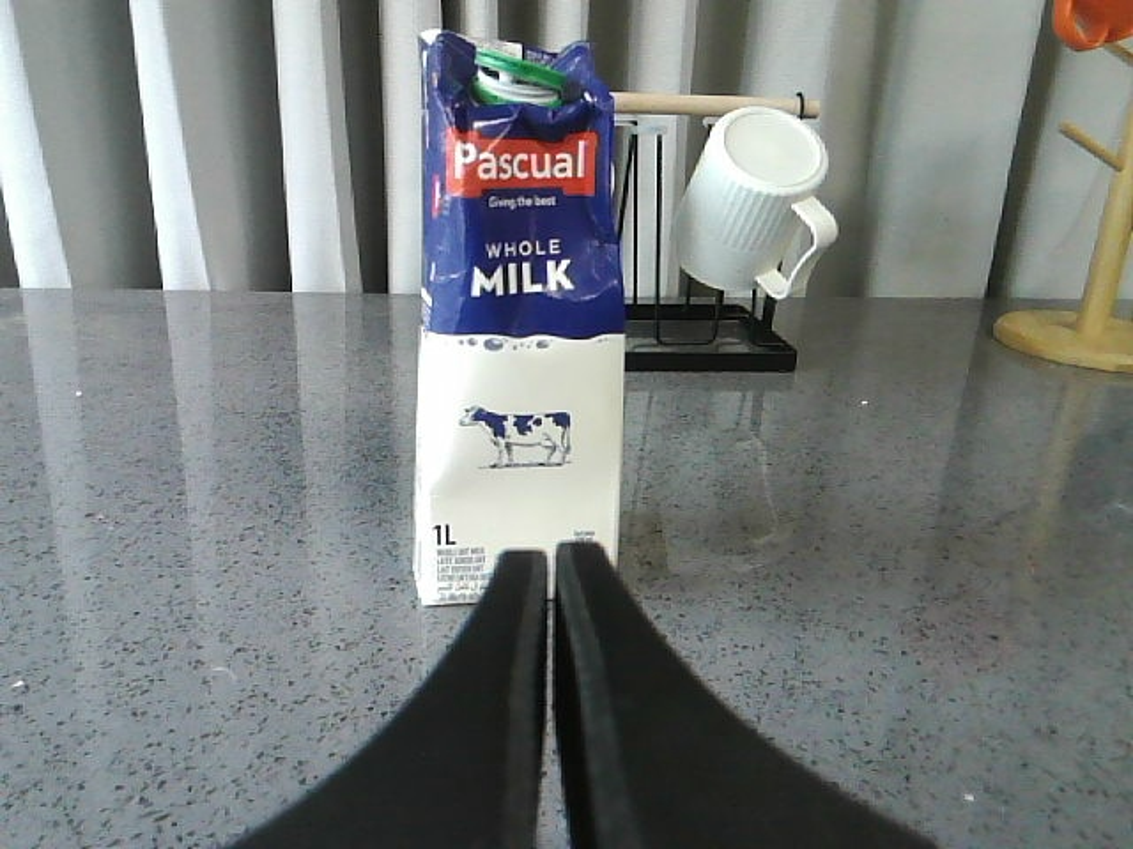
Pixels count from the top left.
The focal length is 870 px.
Query: Is the cup at (749, 198)'s width under 7 centimetres? Answer yes or no.
Result: No.
Query: How far back from the lens is the cup at (749, 198)? Use a full sentence.
Result: From the viewpoint of this photo, the cup at (749, 198) is 52.8 centimetres away.
